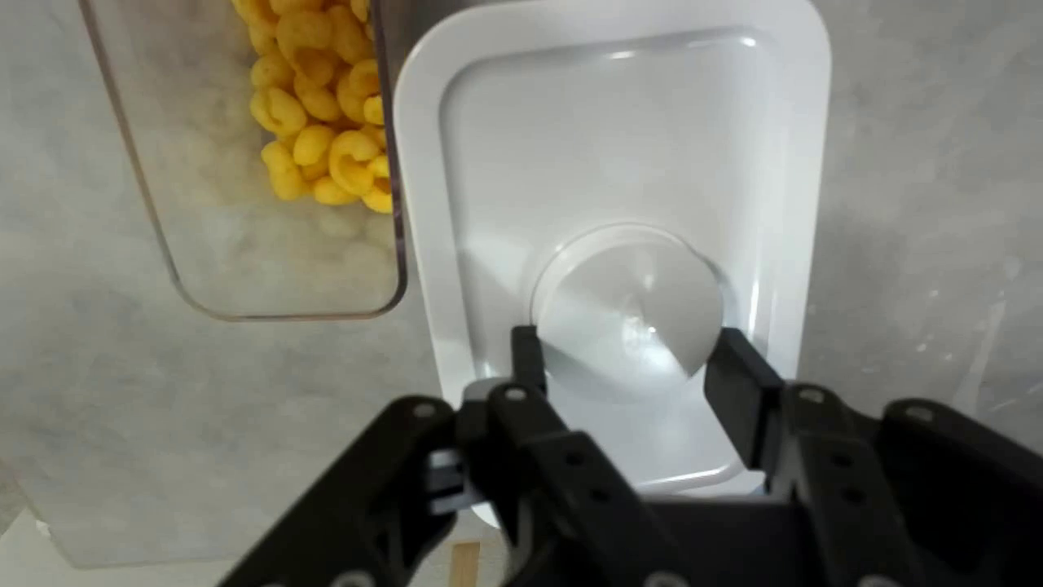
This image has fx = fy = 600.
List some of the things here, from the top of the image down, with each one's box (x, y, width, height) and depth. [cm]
- clear plastic container: [81, 0, 325, 320], 35.7 cm
- yellow puffed snack: [328, 5, 45, 59], 33.2 cm
- yellow puffed snack: [275, 11, 62, 75], 33.2 cm
- yellow puffed snack: [248, 26, 31, 29], 34.2 cm
- yellow puffed snack: [250, 52, 45, 37], 34.3 cm
- yellow puffed snack: [347, 59, 33, 38], 33.5 cm
- yellow puffed snack: [337, 73, 29, 52], 33.7 cm
- yellow puffed snack: [293, 74, 50, 48], 34.0 cm
- yellow puffed snack: [250, 87, 57, 49], 34.4 cm
- yellow puffed snack: [363, 95, 21, 31], 33.5 cm
- yellow puffed snack: [293, 125, 42, 41], 34.5 cm
- yellow puffed snack: [262, 141, 47, 60], 35.5 cm
- yellow puffed snack: [367, 155, 22, 24], 34.2 cm
- yellow puffed snack: [301, 157, 28, 25], 35.5 cm
- yellow puffed snack: [314, 176, 46, 29], 35.9 cm
- yellow puffed snack: [362, 179, 32, 35], 35.2 cm

